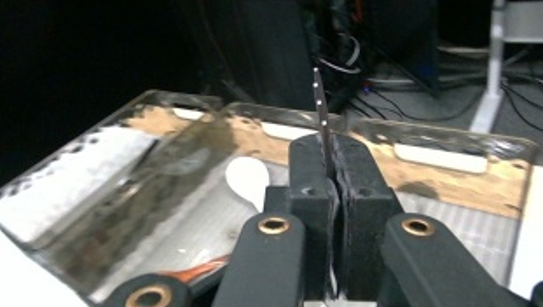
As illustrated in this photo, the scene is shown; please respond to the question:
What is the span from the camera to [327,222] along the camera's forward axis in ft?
0.25

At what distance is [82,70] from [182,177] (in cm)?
81.2

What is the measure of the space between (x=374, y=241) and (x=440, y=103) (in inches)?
65.17

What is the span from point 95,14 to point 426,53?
1.18m

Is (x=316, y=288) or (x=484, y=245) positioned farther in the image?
(x=484, y=245)

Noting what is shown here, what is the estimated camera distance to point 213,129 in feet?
1.53

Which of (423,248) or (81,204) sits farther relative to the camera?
(81,204)

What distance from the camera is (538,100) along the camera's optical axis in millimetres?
1399

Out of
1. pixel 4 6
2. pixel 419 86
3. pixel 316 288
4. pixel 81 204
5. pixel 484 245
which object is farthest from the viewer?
pixel 419 86

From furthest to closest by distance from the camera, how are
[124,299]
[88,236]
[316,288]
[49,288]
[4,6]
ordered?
[4,6]
[49,288]
[88,236]
[316,288]
[124,299]

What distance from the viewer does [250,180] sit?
437 millimetres

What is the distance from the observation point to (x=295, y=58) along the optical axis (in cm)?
147.1

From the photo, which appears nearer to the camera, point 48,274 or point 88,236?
point 88,236

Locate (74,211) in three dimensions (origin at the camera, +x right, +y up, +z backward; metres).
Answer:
(-0.257, -0.076, -0.507)

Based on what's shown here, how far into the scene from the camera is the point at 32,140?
3.283 feet

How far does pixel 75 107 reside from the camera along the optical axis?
1086 millimetres

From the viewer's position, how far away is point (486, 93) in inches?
58.67

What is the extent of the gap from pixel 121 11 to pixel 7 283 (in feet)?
3.06

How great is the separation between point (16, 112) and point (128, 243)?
2.513 feet

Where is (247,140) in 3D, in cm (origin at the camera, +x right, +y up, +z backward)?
(-3.1, 1.7, -49.4)

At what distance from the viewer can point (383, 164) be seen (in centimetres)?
38.9

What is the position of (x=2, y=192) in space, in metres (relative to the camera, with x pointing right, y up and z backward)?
(-0.308, -0.045, -0.448)

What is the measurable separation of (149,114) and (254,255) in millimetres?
557
